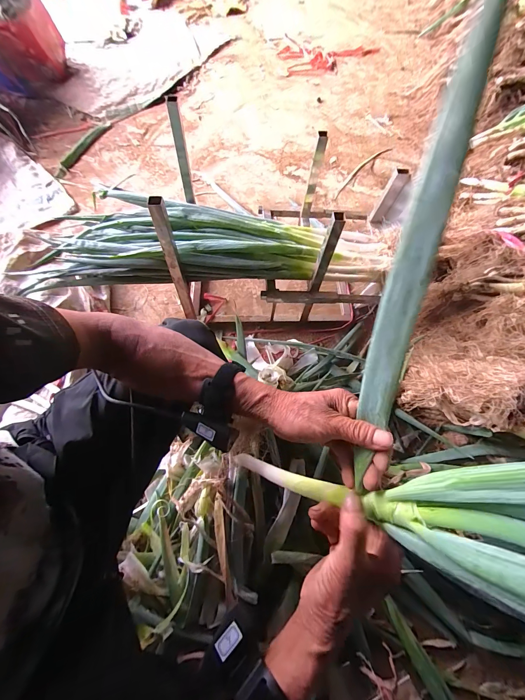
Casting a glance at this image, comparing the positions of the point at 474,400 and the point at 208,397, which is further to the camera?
the point at 474,400

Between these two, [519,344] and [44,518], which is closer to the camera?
[44,518]

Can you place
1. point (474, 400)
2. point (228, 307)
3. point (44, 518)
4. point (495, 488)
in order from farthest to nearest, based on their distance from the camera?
point (228, 307) → point (474, 400) → point (44, 518) → point (495, 488)

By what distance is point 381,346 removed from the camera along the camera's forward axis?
267 millimetres

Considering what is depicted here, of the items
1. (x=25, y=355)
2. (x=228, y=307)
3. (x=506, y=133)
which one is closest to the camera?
(x=25, y=355)

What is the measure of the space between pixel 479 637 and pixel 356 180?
1.566 m

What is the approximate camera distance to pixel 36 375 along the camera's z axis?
26.3cm

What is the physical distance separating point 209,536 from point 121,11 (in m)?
2.740

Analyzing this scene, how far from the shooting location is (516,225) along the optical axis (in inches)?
36.33

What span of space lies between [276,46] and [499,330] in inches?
86.79

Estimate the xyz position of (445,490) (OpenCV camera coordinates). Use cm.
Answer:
(14.6, 11.2, 22.9)

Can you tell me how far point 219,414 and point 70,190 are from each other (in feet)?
4.320

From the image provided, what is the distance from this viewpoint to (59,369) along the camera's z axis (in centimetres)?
27.2

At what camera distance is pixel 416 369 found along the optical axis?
810mm

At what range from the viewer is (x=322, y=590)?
0.264 m

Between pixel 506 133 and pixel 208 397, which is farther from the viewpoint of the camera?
pixel 506 133

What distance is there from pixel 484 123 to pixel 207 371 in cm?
175.3

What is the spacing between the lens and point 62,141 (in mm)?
1298

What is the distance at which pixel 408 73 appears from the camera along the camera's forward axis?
1.699 meters

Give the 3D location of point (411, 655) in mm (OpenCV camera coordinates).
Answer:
(316, 648, 609)

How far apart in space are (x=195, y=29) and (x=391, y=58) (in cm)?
122.1

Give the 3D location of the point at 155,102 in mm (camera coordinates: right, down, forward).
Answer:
(-530, -1220, 1420)

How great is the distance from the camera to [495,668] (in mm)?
634
